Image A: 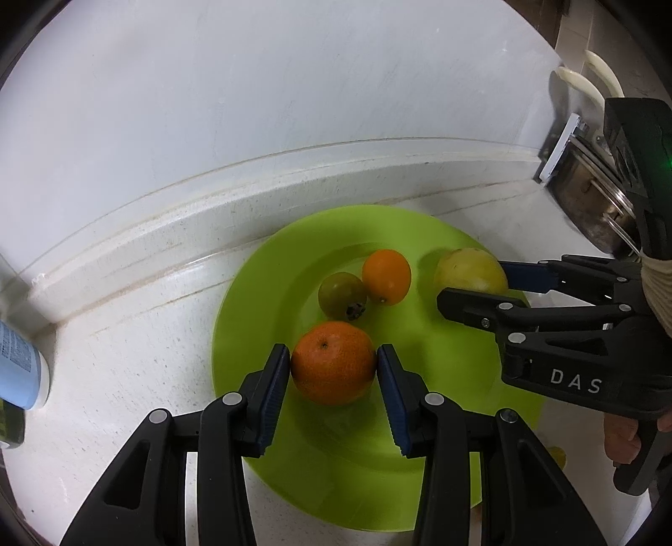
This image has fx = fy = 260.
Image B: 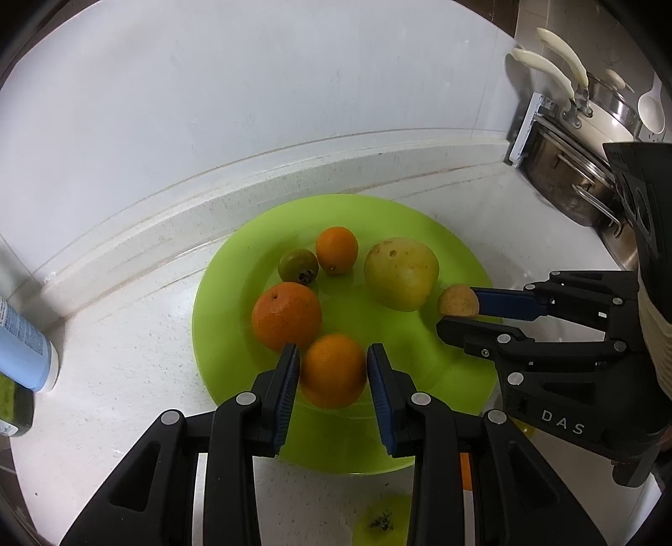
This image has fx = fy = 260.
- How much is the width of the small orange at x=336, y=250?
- Somewhere near 3.1 cm.
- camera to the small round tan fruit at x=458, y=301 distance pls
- 14.2 cm.
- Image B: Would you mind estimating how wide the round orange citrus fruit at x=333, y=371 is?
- It's about 2.8 cm across.
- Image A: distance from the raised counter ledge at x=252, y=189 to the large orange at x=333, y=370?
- Around 13.4 cm.
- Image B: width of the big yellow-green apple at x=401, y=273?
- Approximately 4.7 cm.
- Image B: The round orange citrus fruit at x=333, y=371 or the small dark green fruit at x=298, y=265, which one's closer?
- That would be the round orange citrus fruit.
